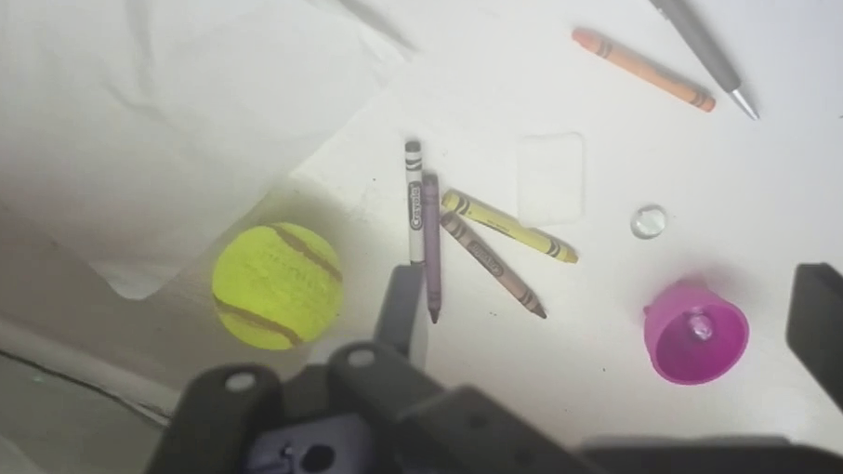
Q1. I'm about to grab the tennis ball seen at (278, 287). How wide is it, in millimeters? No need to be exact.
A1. 59 millimeters

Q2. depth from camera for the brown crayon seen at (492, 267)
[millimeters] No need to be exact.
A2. 378 millimeters

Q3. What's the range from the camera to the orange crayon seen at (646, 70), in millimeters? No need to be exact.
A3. 345 millimeters

